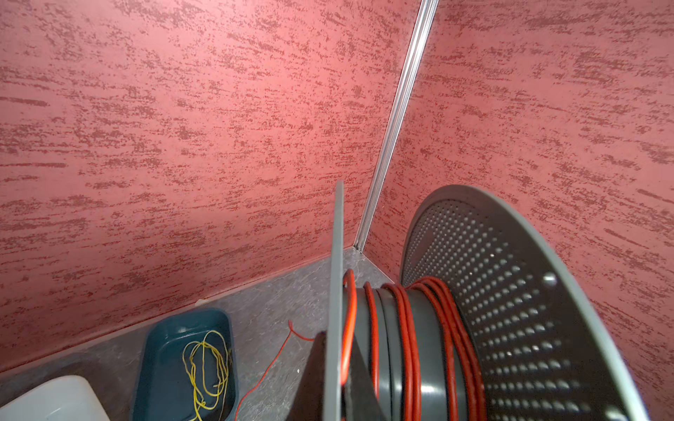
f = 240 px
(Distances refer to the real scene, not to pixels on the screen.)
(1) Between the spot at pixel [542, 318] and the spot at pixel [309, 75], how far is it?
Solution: About 60.2 cm
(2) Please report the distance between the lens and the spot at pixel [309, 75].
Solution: About 56.2 cm
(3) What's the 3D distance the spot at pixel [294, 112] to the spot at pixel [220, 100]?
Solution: About 17.1 cm
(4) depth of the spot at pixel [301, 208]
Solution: About 75.5 cm
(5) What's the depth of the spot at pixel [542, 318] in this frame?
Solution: About 7.2 cm
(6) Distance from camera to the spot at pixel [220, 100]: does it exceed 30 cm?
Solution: Yes
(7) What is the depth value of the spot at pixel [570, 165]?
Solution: About 53.0 cm
